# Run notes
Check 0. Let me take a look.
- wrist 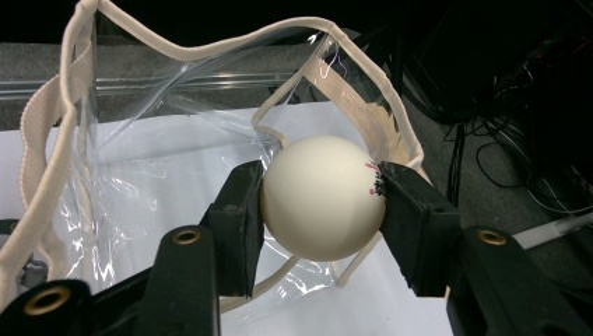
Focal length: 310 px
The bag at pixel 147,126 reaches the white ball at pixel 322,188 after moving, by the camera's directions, 19.5 centimeters to the right, 5.7 centimeters down and 29.8 centimeters back.
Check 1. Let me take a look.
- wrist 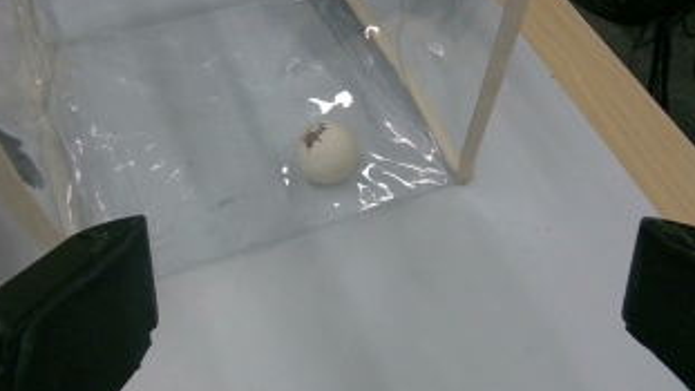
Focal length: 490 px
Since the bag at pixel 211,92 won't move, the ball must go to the left in the image to meet it.
